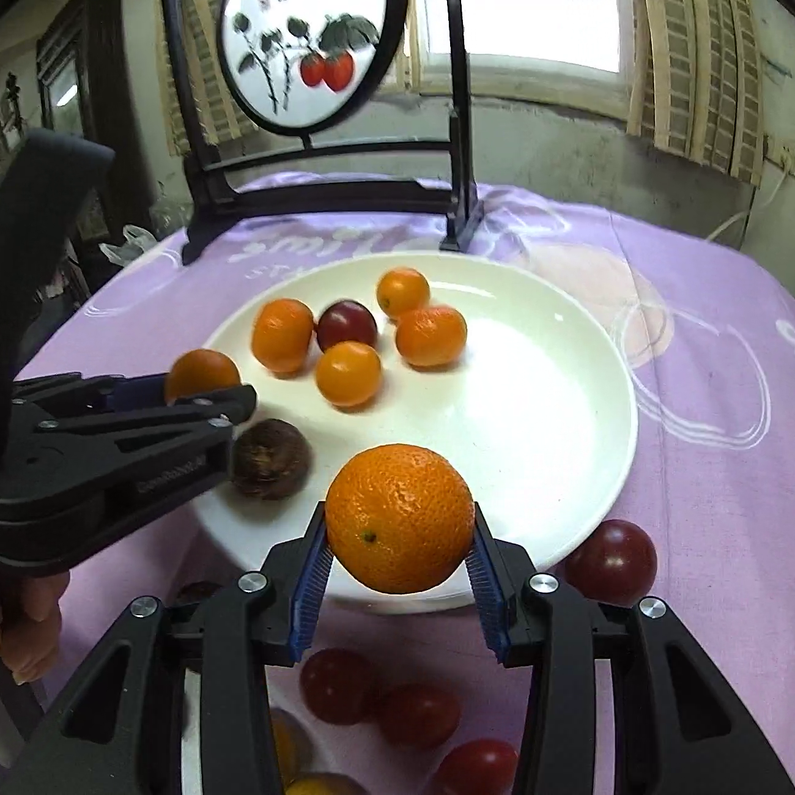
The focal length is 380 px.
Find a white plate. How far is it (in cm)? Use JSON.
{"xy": [534, 415], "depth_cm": 19.9}
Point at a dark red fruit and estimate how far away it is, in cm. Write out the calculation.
Pixel: (347, 321)
Edge pixels: (316, 327), (375, 321)
Span in pixels = sqrt((375 - 316)^2 + (327 - 321)^2) = 59 px
True span: about 3.6 cm
Depth = focal length * true span / span in pixels = 380 * 3.6 / 59 = 23.2 cm
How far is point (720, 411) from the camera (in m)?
0.18
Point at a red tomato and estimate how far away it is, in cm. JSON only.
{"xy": [419, 716], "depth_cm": 10.0}
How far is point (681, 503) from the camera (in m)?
0.16
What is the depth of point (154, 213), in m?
1.09
